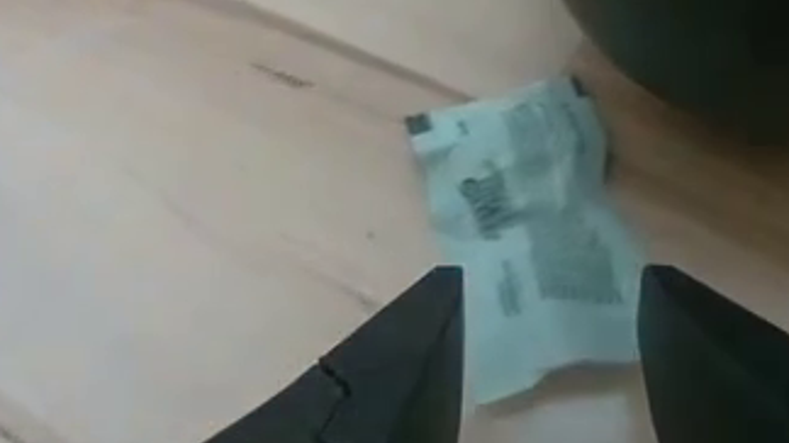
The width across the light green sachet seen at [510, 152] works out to 1.2 in.
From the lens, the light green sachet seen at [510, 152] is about 5.8 in away.
